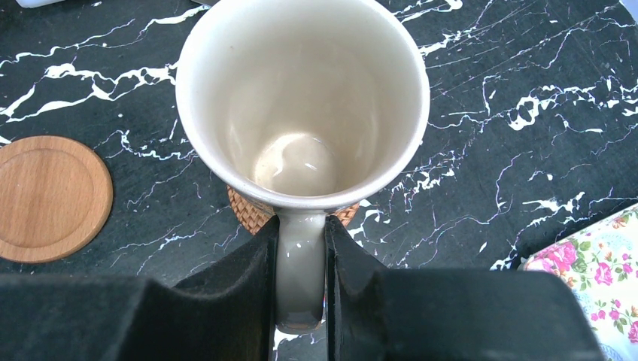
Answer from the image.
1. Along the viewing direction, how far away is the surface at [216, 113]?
132 mm from the camera.
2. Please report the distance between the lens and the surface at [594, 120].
311 mm or so.
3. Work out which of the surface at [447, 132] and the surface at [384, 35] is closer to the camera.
The surface at [384, 35] is nearer the lens.
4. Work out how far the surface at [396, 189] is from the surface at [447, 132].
Estimated: 72 mm.
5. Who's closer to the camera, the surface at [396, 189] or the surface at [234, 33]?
Going with the surface at [234, 33].
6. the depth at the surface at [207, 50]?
About 120 mm from the camera.
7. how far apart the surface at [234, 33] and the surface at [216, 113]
Roughly 32 mm.
